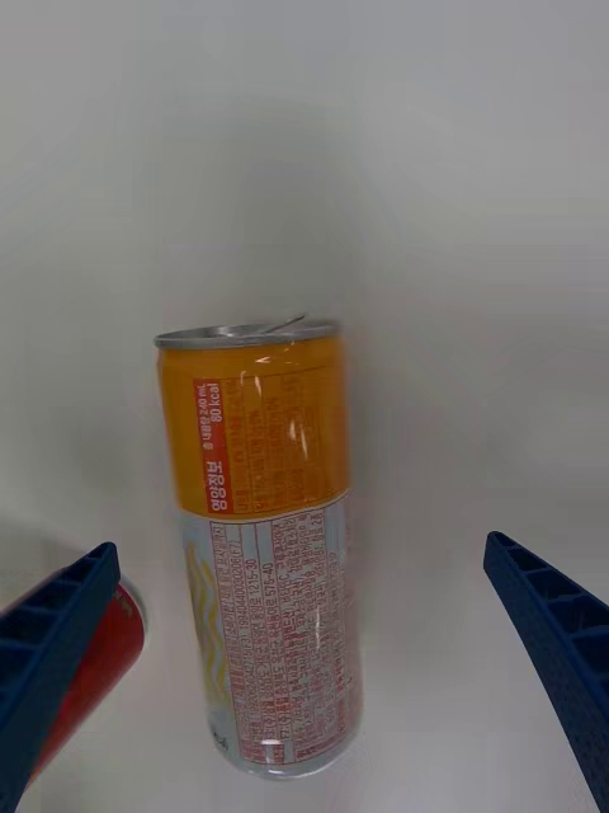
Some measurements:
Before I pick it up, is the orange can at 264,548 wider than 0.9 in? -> yes
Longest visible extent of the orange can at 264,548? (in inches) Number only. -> 5.4
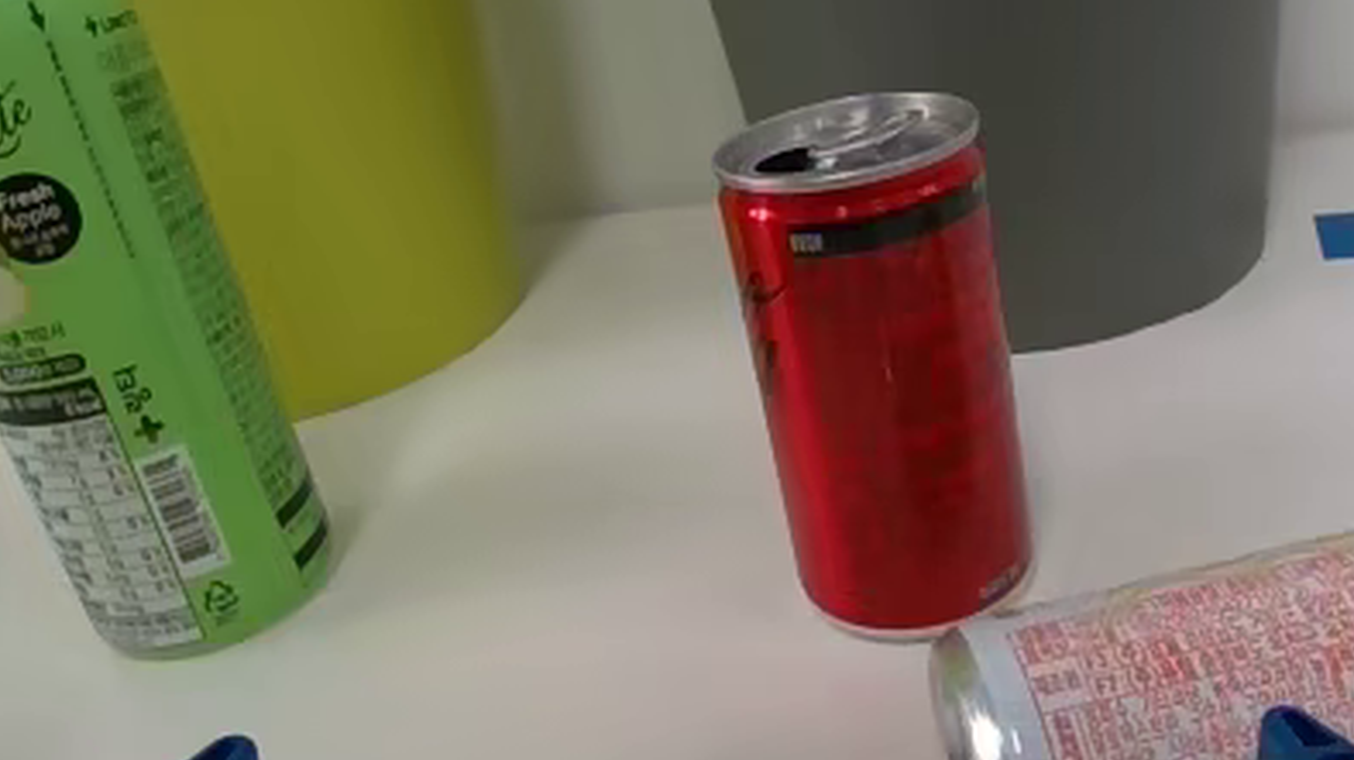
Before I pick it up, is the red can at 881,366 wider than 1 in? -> yes
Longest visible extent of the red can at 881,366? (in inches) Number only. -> 4.4
